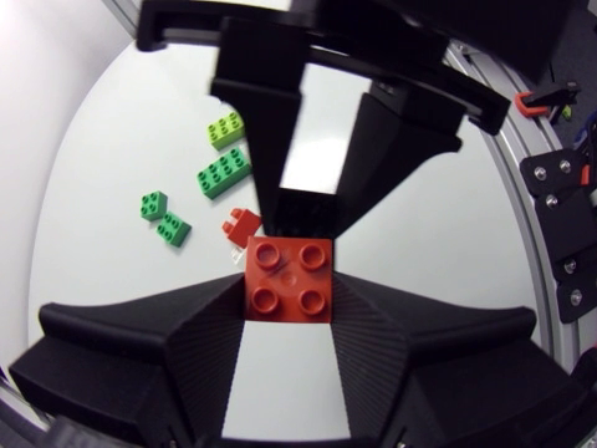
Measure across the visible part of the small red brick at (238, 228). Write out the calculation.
Actual span ≈ 3.2 cm
Opposite edges: (230, 241), (251, 211)
Span in pixels = √((251 - 230)² + (241 - 211)²) = 37 px
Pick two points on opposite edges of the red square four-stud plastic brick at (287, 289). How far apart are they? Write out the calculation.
Actual span ≈ 3.1 cm
Opposite edges: (285, 321), (291, 238)
Span in pixels = √((291 - 285)² + (321 - 238)²) = 83 px
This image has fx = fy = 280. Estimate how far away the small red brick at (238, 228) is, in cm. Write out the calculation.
Distance = focal length × actual span / span in pixels = 280 × 3.2 / 37 = 24.2 cm
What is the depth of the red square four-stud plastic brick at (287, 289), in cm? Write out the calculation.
Distance = focal length × actual span / span in pixels = 280 × 3.1 / 83 = 10.5 cm
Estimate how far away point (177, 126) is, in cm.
41.7
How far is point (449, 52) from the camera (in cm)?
26.8
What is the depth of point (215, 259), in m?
0.304
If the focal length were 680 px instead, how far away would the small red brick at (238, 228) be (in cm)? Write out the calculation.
Distance = focal length × actual span / span in pixels = 680 × 3.2 / 37 = 58.8 cm
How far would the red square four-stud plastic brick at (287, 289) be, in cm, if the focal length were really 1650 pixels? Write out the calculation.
Distance = focal length × actual span / span in pixels = 1650 × 3.1 / 83 = 61.6 cm
